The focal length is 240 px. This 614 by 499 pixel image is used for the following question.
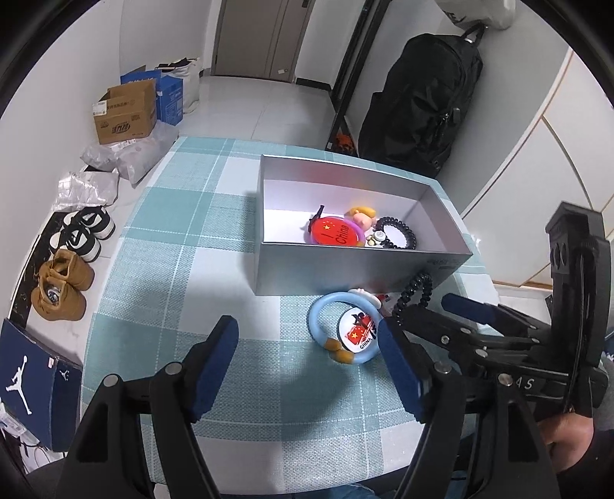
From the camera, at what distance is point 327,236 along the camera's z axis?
199 mm

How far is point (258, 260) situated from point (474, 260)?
0.293 metres

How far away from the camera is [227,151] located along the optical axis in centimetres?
27.4

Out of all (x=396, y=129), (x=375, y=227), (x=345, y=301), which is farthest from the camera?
(x=396, y=129)

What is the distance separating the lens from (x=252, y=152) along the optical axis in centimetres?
28.4

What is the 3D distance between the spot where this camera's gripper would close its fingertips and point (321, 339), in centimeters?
4.0

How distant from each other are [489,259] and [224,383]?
2.602 ft

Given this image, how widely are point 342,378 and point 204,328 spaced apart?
10.4 centimetres

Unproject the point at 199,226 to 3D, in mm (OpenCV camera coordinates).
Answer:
(-97, -32, 197)

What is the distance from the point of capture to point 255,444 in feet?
0.373

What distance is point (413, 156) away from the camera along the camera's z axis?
452mm

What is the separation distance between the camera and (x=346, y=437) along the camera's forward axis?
12.7 centimetres

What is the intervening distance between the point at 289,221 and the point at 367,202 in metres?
0.084

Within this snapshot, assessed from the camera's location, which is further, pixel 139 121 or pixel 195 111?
pixel 195 111

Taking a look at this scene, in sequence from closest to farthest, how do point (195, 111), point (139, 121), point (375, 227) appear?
1. point (375, 227)
2. point (139, 121)
3. point (195, 111)

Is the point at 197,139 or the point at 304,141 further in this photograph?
the point at 304,141

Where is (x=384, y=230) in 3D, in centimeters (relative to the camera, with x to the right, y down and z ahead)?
(8.6, -3.4, 25.1)

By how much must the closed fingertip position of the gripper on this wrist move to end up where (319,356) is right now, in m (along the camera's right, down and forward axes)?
(0.009, 0.033, 0.029)

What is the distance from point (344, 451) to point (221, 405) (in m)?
0.088

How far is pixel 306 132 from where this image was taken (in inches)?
48.40

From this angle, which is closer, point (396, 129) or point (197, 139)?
point (197, 139)

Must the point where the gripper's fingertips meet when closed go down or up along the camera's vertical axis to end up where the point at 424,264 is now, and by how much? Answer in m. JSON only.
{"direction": "up", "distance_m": 0.032}

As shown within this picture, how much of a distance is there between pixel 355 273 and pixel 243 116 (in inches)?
55.94

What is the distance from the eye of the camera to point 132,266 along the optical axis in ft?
0.514

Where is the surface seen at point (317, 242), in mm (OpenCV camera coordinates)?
(9, -16, 197)

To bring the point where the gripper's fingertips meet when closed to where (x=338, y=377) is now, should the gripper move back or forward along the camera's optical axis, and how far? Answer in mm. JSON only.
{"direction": "forward", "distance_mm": 22}

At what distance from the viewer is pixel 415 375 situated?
0.225 ft
